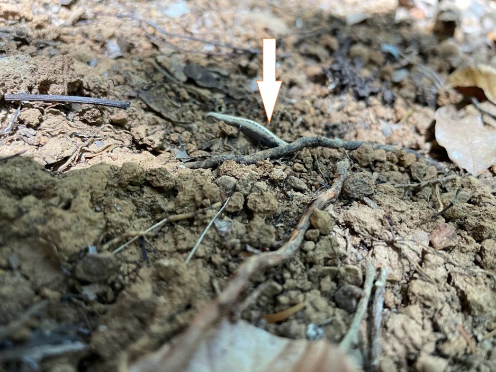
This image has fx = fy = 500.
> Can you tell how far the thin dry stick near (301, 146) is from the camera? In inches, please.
6.5 in
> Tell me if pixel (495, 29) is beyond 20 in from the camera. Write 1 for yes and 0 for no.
0
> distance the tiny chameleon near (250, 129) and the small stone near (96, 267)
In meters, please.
0.073 m
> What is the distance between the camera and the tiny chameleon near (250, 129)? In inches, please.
6.8 in
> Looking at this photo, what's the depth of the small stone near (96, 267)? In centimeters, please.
12.5 cm
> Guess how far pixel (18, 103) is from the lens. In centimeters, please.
15.4 cm
